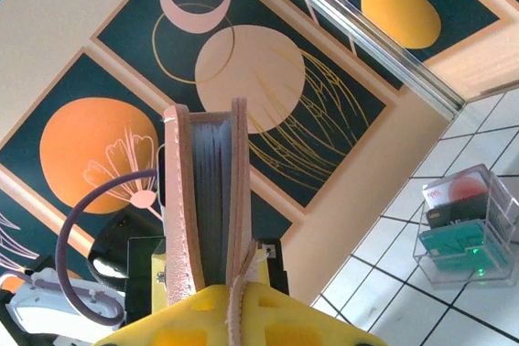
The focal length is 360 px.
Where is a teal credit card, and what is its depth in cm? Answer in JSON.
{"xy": [459, 246], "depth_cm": 42.2}
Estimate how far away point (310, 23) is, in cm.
83.2
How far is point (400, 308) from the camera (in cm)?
49.8
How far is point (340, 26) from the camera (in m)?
0.825
